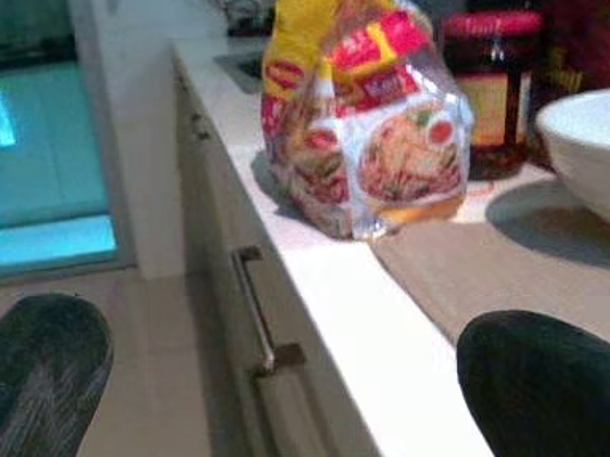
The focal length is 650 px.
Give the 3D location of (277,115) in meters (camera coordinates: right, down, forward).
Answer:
(-0.019, -0.075, 0.440)

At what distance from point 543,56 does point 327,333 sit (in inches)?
10.59

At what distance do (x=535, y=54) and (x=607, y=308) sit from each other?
0.213m

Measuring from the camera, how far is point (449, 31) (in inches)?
17.76

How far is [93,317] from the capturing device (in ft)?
0.303

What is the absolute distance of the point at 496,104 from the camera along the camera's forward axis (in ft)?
1.473

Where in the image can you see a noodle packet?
(365, 113)

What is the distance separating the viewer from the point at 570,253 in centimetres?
35.0

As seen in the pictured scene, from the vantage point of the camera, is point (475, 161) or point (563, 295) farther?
point (475, 161)

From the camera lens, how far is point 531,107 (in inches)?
18.12

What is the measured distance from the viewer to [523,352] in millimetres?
90

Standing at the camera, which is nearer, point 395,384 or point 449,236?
point 395,384

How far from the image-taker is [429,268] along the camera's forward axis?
342mm

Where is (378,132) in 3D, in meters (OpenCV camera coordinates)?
(0.039, -0.053, 0.371)

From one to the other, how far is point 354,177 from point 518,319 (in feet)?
0.901

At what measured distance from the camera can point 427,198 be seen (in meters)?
0.389

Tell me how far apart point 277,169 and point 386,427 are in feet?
0.760

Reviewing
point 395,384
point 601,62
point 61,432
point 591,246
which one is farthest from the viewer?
point 601,62

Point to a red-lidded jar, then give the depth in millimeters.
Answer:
(492,74), 444 millimeters
